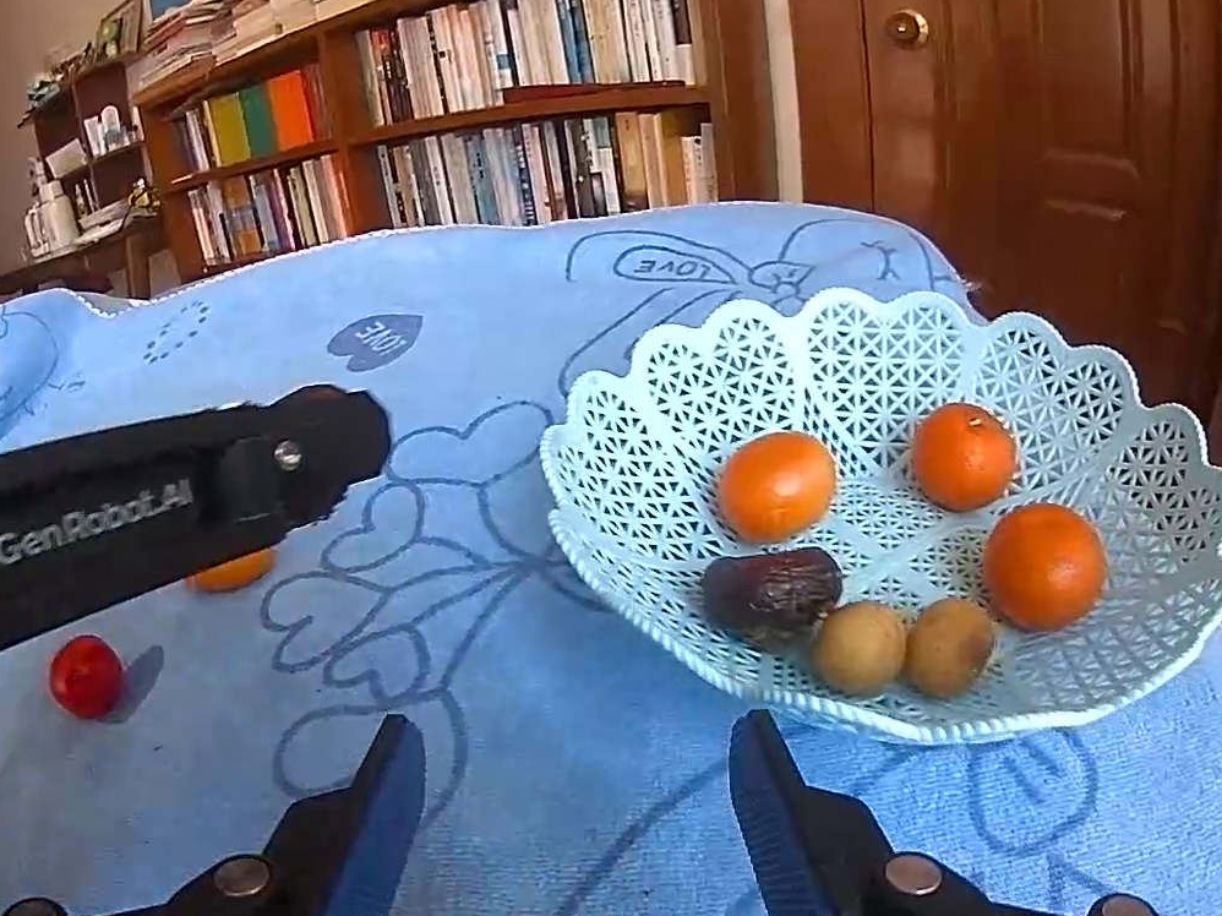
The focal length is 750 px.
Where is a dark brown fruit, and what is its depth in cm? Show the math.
Location: (764, 599)
Edge pixels: (703, 609), (840, 593)
Size in pixels = √((840 - 703)² + (609 - 593)²) = 138 px
True size ≈ 3.8 cm
Distance from the camera = focal length · true size / size in pixels = 750 · 3.8 / 138 = 20.7 cm
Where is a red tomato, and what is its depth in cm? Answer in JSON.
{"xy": [83, 677], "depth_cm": 21.8}
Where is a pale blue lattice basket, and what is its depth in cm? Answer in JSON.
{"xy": [852, 367], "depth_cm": 28.5}
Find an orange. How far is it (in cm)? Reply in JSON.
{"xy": [1043, 561], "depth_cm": 18.4}
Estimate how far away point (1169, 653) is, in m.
0.13
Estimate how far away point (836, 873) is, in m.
0.08
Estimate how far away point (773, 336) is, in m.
0.29
